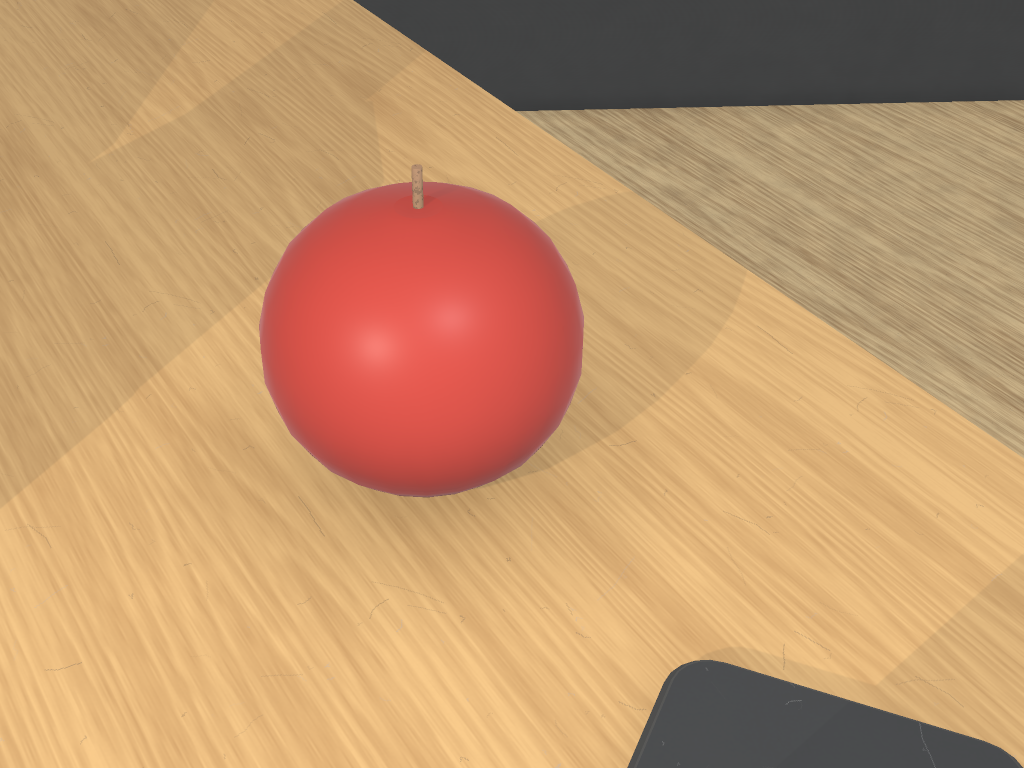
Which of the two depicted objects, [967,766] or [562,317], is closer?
[967,766]

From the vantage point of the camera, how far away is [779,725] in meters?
0.276

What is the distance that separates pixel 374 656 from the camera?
0.988 ft

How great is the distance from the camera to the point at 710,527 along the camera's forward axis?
0.336 m

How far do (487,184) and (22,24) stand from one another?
255 millimetres

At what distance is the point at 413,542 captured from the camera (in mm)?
331

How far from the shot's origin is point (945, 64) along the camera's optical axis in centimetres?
274.1

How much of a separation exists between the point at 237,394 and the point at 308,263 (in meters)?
0.081

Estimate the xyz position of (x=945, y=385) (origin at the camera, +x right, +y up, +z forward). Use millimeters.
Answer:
(632, -2, 1985)

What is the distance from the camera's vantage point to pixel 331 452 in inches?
12.47

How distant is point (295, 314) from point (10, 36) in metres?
0.355

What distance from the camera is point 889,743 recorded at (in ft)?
0.893

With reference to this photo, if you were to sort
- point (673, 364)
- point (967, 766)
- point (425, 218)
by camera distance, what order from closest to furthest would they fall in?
point (967, 766)
point (425, 218)
point (673, 364)

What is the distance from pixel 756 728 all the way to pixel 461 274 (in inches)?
4.53

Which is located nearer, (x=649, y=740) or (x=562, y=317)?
(x=649, y=740)

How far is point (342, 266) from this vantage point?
305 mm

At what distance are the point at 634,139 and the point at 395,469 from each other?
2391 mm

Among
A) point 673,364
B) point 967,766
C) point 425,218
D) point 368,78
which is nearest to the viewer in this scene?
point 967,766

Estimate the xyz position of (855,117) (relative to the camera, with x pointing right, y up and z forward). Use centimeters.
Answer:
(68.8, 53.3, 272.6)

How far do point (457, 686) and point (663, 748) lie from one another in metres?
0.049

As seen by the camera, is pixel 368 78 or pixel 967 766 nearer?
pixel 967 766

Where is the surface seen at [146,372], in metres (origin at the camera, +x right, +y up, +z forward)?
(-0.104, 0.003, 0.388)

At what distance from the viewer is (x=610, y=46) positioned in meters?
2.671
